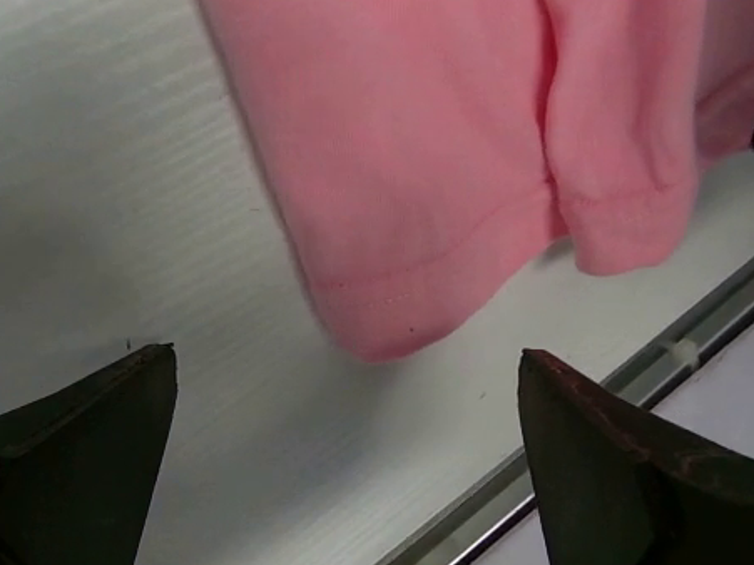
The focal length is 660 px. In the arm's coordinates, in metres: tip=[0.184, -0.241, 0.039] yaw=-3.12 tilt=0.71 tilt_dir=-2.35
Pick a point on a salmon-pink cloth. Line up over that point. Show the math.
Salmon-pink cloth: at (485, 72)
Spot straight below the gripper: (290, 317)
Offset right in the image ≈ 0.057 m
Offset up in the image ≈ 0.058 m
Image right, in the arm's axes = (cos(yaw), sin(yaw)) = (cos(-3.12), sin(-3.12)) = (-1.000, -0.022)
Image up, in the arm's axes = (-sin(yaw), cos(yaw)) = (0.022, -1.000)
Move = offset right · image right + offset up · image up = 0.057 · (-1.000, -0.022) + 0.058 · (0.022, -1.000) = (-0.056, -0.059) m
Goal = tip + move = (0.184, -0.241) + (-0.056, -0.059) = (0.128, -0.300) m
Length of the move = √((-0.056)² + (-0.059)²) = 0.081 m
Already lined up (within 0.02 m)? 0.081 ≥ 0.02, so no
